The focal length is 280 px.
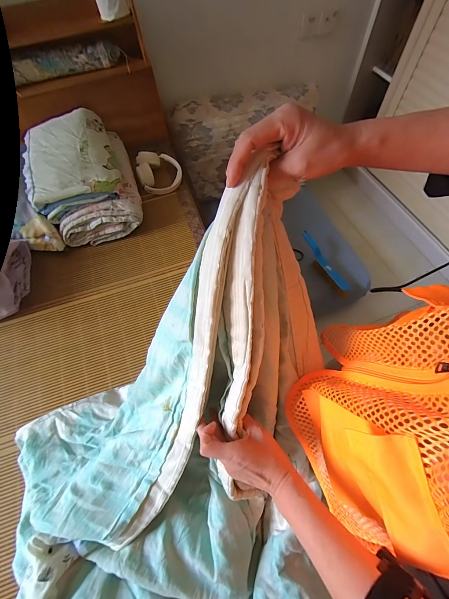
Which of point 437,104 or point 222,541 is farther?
point 437,104

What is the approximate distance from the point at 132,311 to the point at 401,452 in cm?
73.6

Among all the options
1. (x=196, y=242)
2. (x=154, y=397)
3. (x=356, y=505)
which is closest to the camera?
(x=356, y=505)

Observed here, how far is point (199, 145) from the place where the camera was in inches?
48.79

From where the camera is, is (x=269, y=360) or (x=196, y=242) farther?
(x=196, y=242)

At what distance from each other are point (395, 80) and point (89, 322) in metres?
1.62

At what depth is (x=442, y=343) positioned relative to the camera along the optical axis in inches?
10.14

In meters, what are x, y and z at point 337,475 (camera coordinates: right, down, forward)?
(0.155, 0.241, 0.378)

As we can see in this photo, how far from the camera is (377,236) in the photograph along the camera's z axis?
4.614 feet

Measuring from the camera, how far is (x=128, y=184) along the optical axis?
95.0 centimetres

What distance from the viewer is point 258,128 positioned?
243 mm

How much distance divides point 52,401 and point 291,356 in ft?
2.14

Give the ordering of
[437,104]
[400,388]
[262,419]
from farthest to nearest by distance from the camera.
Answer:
1. [437,104]
2. [262,419]
3. [400,388]

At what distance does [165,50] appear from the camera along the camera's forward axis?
158.8 cm

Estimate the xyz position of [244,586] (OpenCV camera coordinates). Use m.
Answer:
(0.035, 0.494, 0.476)

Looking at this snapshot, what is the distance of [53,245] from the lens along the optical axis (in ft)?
2.90

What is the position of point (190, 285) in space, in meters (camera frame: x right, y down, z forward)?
(-0.042, -0.018, 0.340)

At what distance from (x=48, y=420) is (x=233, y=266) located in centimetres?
61.1

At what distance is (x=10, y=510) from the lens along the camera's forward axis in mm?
627

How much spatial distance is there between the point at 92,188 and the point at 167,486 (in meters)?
0.82

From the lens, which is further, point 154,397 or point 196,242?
point 196,242

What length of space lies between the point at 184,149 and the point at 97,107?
0.37 metres

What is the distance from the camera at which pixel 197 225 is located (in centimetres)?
97.5
